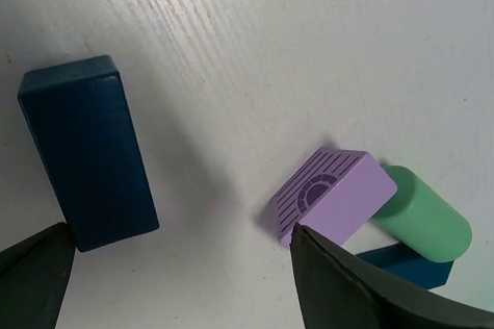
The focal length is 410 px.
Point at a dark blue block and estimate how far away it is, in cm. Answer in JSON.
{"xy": [75, 108], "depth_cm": 11.9}
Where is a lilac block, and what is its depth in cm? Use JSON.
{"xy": [340, 187], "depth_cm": 17.0}
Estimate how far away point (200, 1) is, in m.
0.14
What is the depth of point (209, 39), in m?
0.15
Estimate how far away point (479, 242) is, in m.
0.26
